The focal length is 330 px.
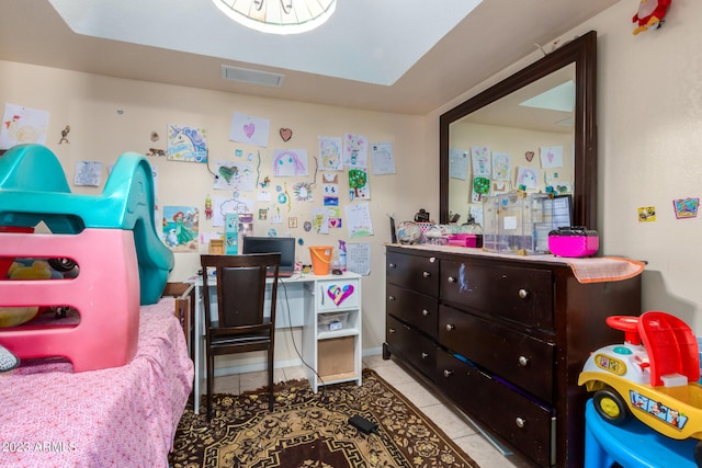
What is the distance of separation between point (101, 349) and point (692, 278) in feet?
6.78

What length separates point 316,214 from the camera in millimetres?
2727

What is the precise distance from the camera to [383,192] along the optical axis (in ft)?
9.56

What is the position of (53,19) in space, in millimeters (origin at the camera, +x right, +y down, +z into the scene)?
(-1532, -1106, 1677)

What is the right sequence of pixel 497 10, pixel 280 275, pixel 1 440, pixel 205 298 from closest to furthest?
pixel 1 440
pixel 497 10
pixel 205 298
pixel 280 275

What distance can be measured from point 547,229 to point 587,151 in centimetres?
42

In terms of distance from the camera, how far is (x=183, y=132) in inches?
94.9

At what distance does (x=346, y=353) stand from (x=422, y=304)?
67cm

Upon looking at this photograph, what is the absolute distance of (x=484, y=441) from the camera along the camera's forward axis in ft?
5.61

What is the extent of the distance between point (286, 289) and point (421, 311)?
3.51 ft

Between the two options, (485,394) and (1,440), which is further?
(485,394)

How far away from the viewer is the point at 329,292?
226cm

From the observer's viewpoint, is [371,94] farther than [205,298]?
Yes

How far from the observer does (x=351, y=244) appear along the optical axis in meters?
2.82

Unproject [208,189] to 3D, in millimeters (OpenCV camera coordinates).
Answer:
(-1076, -341, 2469)

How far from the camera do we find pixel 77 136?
2.21m

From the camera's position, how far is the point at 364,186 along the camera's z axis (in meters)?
2.84

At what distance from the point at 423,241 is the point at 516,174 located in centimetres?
83

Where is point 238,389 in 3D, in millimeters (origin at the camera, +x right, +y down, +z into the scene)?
(-782, 1084, 2268)

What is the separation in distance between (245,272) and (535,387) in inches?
61.3

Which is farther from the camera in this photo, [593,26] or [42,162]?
[593,26]

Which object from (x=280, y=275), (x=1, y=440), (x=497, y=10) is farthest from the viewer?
(x=280, y=275)

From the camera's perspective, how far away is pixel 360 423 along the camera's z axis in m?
1.80
